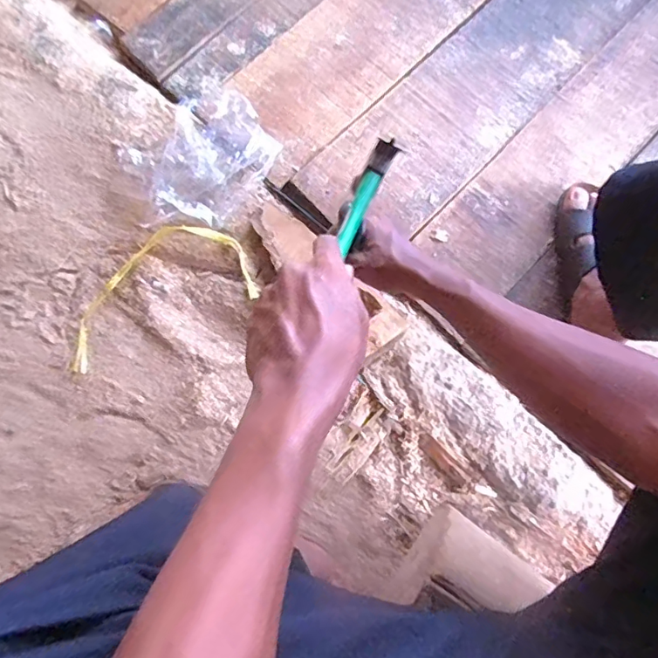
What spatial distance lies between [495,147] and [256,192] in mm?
361

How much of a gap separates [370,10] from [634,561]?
0.818 m

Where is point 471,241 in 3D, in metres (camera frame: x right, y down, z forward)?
(0.204, -0.125, 0.744)

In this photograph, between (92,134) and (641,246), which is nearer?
(641,246)

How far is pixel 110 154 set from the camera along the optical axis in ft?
2.530

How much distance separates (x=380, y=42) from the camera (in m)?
0.813

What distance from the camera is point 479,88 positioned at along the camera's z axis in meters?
0.801

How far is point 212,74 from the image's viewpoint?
0.799 meters

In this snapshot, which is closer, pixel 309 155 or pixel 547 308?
pixel 547 308

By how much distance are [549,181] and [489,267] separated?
16.2 centimetres

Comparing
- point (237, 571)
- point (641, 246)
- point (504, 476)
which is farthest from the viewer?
point (504, 476)

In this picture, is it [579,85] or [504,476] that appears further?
[579,85]

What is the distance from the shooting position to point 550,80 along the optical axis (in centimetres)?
80.3

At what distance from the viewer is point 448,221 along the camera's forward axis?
74.9 centimetres

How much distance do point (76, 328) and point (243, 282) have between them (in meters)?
0.246

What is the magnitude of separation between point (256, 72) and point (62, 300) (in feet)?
1.462

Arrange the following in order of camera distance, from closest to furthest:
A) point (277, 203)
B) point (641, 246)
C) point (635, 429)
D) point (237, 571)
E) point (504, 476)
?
point (237, 571) < point (635, 429) < point (641, 246) < point (504, 476) < point (277, 203)

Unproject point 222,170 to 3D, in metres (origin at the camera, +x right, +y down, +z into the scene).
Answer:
(-0.155, -0.230, 0.755)

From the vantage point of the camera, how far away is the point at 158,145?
76.2cm

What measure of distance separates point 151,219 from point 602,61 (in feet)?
2.392

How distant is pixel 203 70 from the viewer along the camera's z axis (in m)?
0.799

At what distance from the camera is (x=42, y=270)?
2.480 feet

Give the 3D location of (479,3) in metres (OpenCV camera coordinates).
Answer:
(0.241, -0.520, 0.833)
